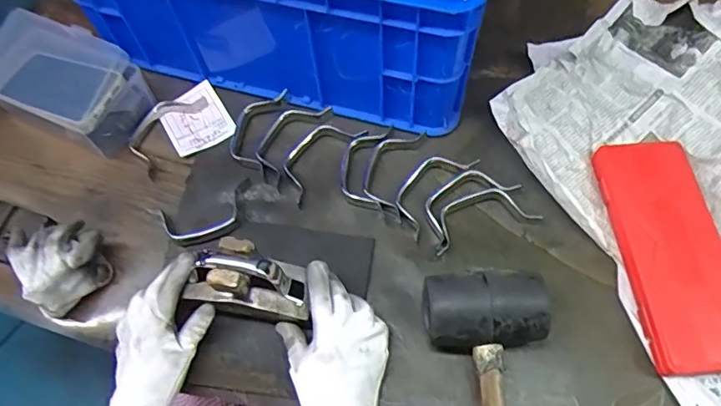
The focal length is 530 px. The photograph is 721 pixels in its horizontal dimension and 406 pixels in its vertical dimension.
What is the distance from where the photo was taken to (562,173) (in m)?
0.617

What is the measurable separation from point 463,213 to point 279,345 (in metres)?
0.250

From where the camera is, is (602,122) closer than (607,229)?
No

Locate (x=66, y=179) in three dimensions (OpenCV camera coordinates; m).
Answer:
(-0.357, -0.029, 0.644)

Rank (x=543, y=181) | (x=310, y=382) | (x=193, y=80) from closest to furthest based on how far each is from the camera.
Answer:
(x=310, y=382) → (x=543, y=181) → (x=193, y=80)

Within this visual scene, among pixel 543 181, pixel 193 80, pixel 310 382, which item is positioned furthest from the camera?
pixel 193 80

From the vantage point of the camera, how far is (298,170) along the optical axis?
2.080 ft

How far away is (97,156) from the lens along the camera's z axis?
0.652 metres

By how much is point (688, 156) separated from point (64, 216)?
2.368ft

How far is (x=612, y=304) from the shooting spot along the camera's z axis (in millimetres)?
553

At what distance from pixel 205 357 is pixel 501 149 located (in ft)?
1.339

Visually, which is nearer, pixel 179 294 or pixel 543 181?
pixel 179 294

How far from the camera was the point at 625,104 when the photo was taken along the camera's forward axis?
65.6 centimetres

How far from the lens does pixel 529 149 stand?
1.993 ft

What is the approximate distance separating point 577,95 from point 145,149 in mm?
543

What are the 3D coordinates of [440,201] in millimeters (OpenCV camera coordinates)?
(91, -1, 608)

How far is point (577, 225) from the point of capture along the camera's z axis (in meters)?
0.588

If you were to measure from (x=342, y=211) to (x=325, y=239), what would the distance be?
37mm

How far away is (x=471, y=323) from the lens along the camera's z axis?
1.598ft

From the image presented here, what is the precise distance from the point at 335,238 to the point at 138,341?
0.742 ft

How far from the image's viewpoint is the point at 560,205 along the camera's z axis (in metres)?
0.595

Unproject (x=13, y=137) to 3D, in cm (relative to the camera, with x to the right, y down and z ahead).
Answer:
(-43.1, -8.1, 66.0)

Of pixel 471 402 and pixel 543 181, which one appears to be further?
pixel 543 181
